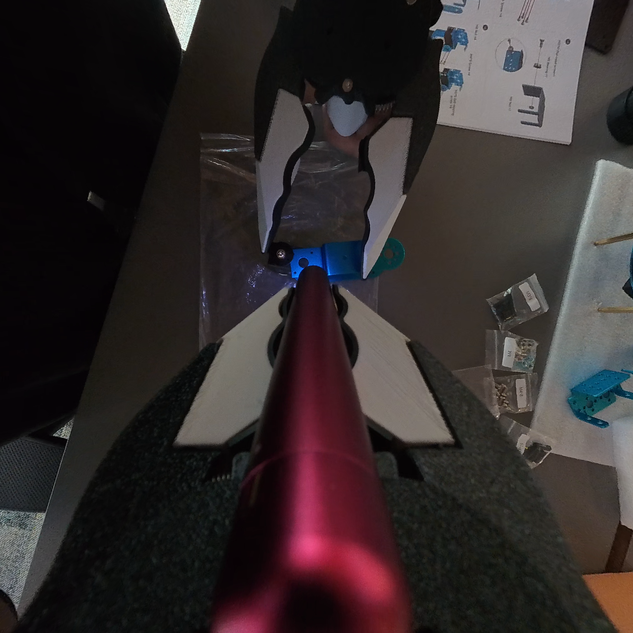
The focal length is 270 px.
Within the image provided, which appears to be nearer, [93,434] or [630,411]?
[93,434]

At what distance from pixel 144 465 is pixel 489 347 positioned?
30.9cm

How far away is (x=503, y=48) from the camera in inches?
10.67

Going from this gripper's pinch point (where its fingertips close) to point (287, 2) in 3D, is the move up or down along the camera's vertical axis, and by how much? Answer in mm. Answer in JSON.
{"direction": "up", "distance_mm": 287}

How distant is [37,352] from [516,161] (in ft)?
1.537

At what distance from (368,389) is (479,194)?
11.47 inches

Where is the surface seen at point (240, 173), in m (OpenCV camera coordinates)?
(-0.074, -0.138, 0.256)

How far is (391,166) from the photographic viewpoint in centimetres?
16.4

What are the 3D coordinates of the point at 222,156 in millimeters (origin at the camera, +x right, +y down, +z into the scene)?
(-90, -154, 255)

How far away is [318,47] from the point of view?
14.2 cm

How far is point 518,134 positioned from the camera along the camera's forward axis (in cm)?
27.6

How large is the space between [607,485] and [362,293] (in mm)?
345

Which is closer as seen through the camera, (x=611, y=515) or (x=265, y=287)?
(x=265, y=287)

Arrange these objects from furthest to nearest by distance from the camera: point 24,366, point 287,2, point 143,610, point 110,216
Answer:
point 287,2 > point 110,216 > point 24,366 > point 143,610

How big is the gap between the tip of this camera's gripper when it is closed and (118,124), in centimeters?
22.1

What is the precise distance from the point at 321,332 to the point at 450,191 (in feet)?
0.894

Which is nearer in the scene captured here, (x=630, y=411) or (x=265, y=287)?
(x=265, y=287)

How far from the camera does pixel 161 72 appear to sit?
24.5 centimetres

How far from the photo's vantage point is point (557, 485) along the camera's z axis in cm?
28.8

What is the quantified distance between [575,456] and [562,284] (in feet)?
0.606

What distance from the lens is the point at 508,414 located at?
282 millimetres

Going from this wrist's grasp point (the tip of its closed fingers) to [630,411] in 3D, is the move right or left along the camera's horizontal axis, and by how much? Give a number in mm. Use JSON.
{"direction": "right", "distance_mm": 341}

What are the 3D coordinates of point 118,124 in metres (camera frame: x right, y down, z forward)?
(-0.160, -0.155, 0.214)

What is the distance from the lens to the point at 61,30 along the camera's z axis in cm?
16.1

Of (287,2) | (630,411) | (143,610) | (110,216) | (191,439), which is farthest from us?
(630,411)

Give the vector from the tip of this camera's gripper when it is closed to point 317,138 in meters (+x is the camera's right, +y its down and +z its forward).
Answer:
(0.002, -0.161, 0.110)

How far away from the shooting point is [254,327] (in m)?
0.101
